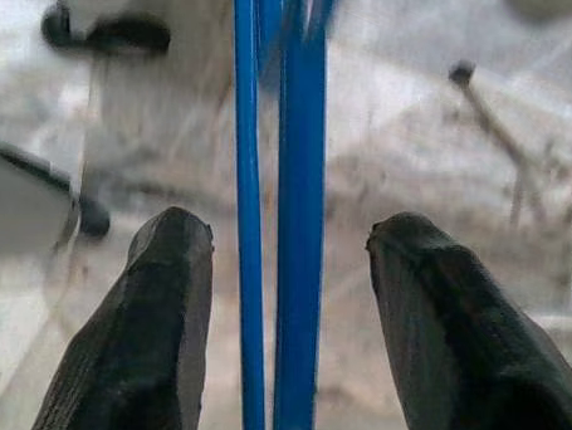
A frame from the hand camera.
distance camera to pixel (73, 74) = 752 mm
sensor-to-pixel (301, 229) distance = 92 mm
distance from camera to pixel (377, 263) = 101 mm
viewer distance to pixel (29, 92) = 736 mm
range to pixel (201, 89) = 800 mm
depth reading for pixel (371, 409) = 854 mm
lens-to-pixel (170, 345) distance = 61 mm
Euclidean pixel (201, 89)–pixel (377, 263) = 744 mm
